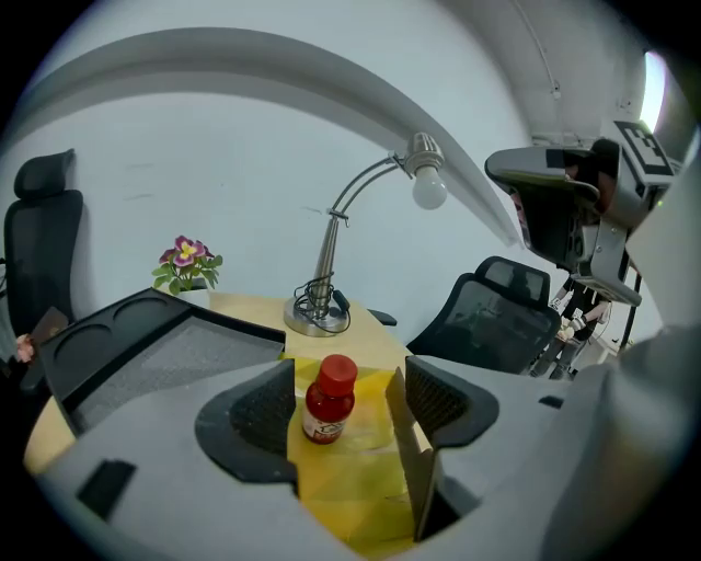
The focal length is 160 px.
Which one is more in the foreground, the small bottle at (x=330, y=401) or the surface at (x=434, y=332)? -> The closer one is the small bottle at (x=330, y=401).
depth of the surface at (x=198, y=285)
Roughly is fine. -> It's roughly 251 millimetres from the lens.
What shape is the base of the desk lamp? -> Round
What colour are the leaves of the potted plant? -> Green
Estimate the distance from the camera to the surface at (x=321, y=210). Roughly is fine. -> Estimated at 590 millimetres.
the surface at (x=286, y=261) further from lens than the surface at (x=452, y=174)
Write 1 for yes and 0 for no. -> 0
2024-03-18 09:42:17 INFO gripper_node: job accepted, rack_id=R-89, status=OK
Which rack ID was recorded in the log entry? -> R-89
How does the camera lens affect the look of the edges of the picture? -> The wide-angle lens bends straight lines into curves and leaves the corners dark.
